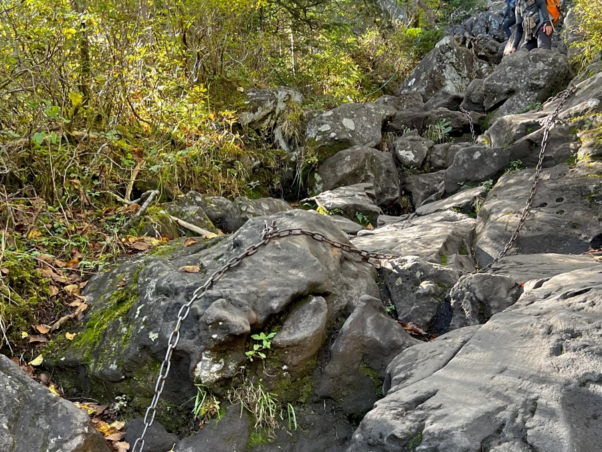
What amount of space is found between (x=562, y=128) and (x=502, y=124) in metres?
0.81

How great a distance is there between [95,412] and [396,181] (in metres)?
5.85

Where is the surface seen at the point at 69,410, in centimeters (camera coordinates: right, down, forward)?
(-126, 100, 310)

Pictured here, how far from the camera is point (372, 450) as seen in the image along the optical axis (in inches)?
105

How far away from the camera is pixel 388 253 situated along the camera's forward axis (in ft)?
16.1

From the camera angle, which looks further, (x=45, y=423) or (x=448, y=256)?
(x=448, y=256)

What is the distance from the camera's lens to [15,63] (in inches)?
200

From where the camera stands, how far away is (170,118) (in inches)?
265

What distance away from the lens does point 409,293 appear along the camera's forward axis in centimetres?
426

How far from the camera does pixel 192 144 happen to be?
6873mm

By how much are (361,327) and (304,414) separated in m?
0.64

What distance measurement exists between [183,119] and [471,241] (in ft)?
11.9

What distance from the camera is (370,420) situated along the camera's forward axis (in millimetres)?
2721

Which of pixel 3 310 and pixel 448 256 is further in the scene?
pixel 448 256

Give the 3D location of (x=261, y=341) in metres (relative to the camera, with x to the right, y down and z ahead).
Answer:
(-0.25, 0.73, 3.56)

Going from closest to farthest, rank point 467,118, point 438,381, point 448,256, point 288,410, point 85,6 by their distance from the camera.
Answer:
point 438,381 → point 288,410 → point 448,256 → point 85,6 → point 467,118

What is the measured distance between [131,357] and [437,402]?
2.01 metres

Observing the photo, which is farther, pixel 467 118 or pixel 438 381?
pixel 467 118

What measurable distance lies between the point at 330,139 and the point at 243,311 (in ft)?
18.2

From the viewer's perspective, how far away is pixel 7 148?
508 centimetres

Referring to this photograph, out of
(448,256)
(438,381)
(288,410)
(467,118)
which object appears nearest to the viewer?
(438,381)

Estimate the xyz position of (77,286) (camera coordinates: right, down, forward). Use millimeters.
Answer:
(-1738, 475, 4426)

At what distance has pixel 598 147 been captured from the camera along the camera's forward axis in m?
5.62
